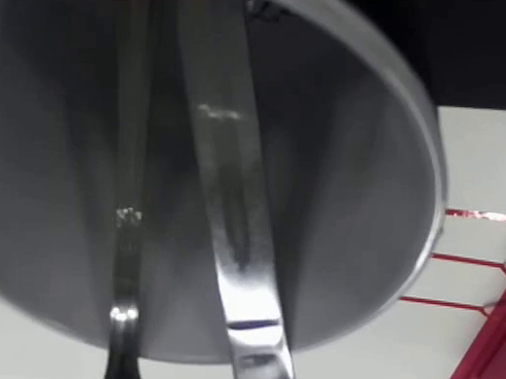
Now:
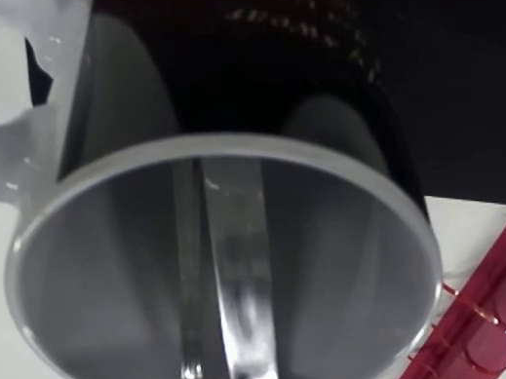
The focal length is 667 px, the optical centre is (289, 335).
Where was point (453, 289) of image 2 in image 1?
out of view
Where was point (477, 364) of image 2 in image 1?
out of view
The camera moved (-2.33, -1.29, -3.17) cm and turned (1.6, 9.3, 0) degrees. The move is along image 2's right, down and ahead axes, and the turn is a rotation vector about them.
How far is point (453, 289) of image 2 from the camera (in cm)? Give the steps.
Match in image 1: out of view, so can't triangulate
Depth ~ 30.8 cm
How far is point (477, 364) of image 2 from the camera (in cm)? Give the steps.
Match in image 1: out of view, so can't triangulate
Depth ~ 32.1 cm
